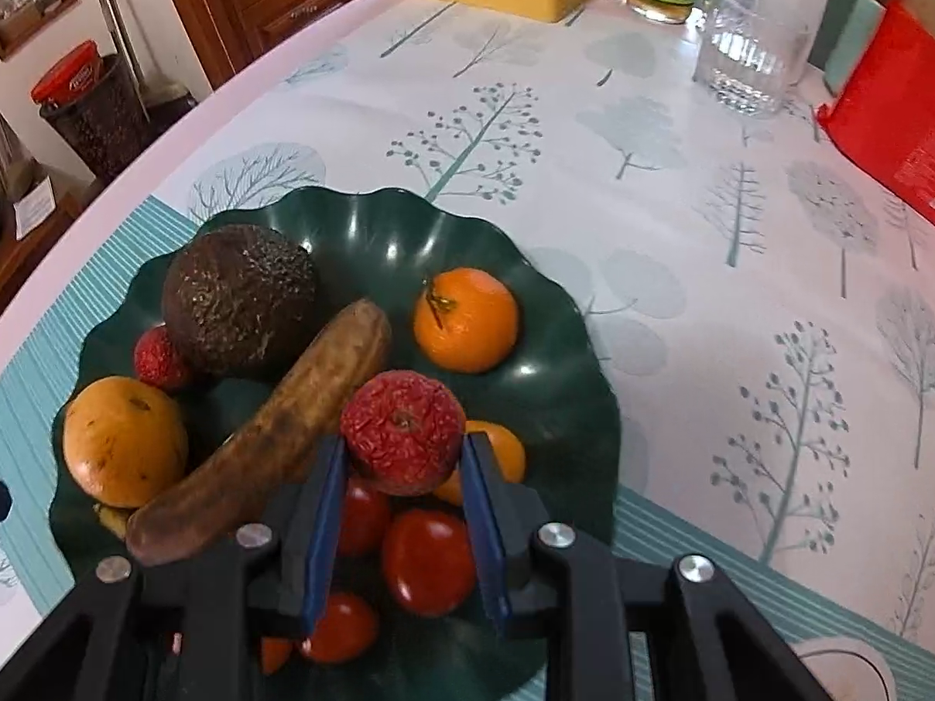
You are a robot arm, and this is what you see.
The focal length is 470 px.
For the red lychee versus the tomatoes in the camera frame, the vertical direction is up.
Carrying the green plate located at (564, 408) to the red lychee means a horizontal move to the left in the frame.
If the banana were picked up and set down at the tomatoes, it would have traveled across the image to the right.
